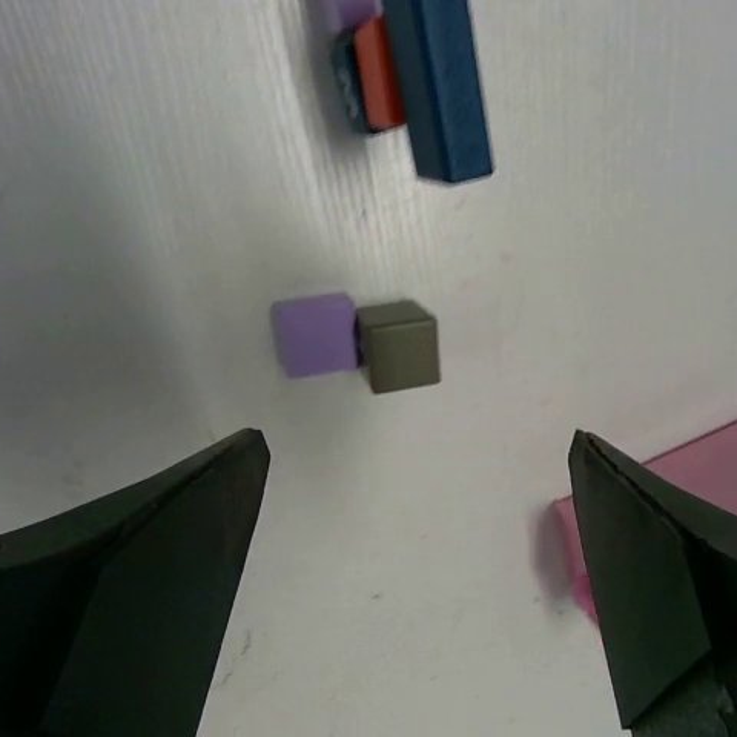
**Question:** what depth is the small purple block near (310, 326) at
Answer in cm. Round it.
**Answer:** Depth: 24cm.

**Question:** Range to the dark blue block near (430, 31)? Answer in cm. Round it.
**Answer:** 15cm.

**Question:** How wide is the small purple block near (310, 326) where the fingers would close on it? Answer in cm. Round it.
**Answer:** That'd be about 3cm.

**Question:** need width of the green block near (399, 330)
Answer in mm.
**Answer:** roughly 30mm

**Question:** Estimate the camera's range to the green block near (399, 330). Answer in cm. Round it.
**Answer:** Around 23cm.

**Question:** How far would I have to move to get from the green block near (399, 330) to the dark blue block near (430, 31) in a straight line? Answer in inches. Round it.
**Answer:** They're about 4in apart.

